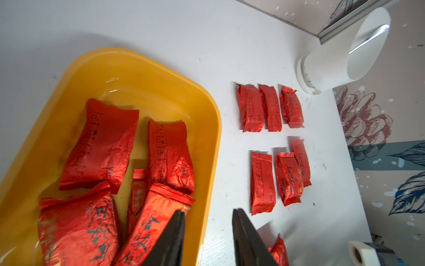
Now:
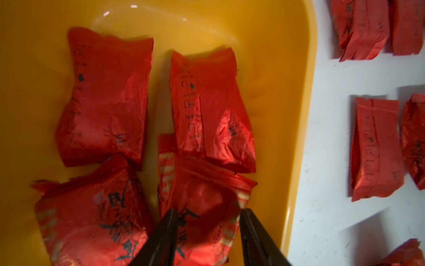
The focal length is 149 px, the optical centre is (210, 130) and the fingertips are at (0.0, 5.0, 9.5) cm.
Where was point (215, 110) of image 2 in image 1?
[174, 156]
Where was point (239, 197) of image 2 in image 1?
[184, 209]
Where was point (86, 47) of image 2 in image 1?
[99, 113]
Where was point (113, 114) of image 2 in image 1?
[109, 155]
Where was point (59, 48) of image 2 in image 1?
[79, 110]
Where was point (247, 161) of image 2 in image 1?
[189, 187]
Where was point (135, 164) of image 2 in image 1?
[115, 189]
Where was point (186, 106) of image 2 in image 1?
[159, 153]
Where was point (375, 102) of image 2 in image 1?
[261, 155]
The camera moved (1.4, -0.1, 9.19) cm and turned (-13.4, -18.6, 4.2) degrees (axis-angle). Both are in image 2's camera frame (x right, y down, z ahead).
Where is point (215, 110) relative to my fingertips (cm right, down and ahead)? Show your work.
In image 1: (174, 156)
Lens distortion: small, but non-square pixels can throw off triangulation
Depth by eye: about 10.3 cm
Right of the camera = (x - centre x) * depth / focal length = (215 - 210) * 10.3 / 149 = 0.3 cm
Down from the camera = (y - centre y) * depth / focal length = (110 - 130) * 10.3 / 149 = -1.4 cm
From the fingertips = (right, down, depth) - fingertips = (0.3, -1.4, 10.3) - (0.0, 5.0, 9.5) = (0.3, -6.4, 0.8) cm
Would the fingertips close on that exact spot? no
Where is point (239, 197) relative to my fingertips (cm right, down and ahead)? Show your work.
In image 1: (184, 209)
Lens distortion: small, but non-square pixels can throw off triangulation
Depth by eye: about 9.5 cm
Right of the camera: about 1.9 cm
Down from the camera: about 4.0 cm
From the fingertips = (right, down, depth) - fingertips = (1.9, 4.0, 9.5) - (0.0, 5.0, 9.5) = (1.9, -1.0, 0.0) cm
Would the fingertips close on that exact spot? yes
